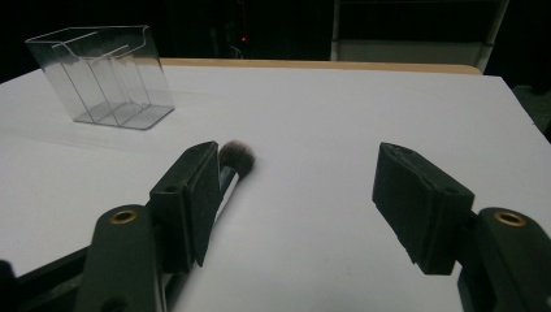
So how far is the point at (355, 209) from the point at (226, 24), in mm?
1692
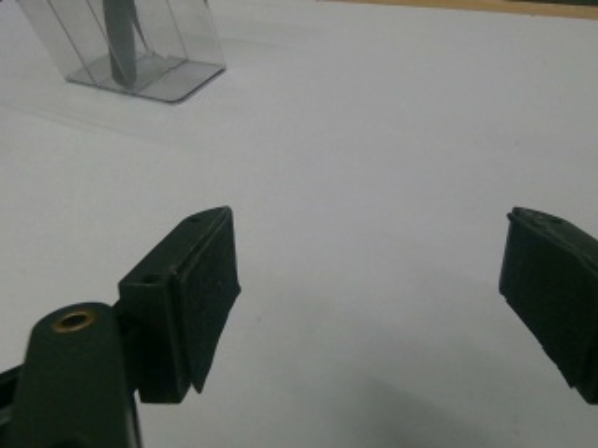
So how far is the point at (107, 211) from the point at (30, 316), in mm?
61
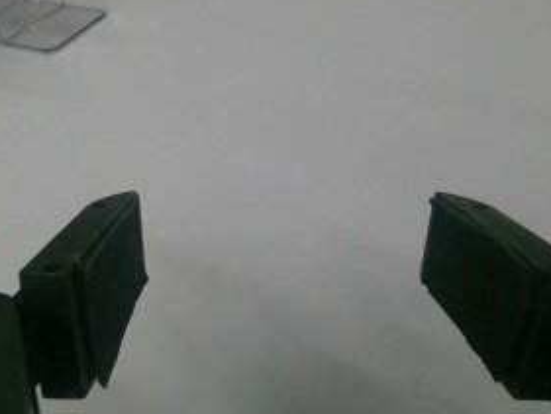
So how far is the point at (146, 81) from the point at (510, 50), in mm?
196
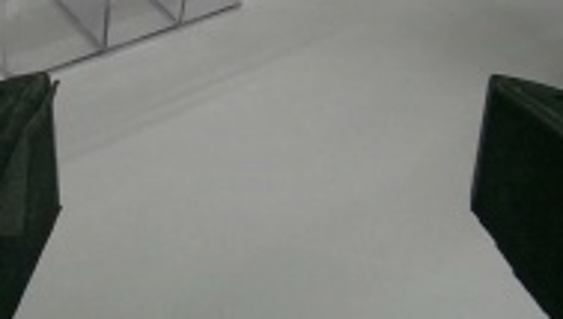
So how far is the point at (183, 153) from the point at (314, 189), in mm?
52
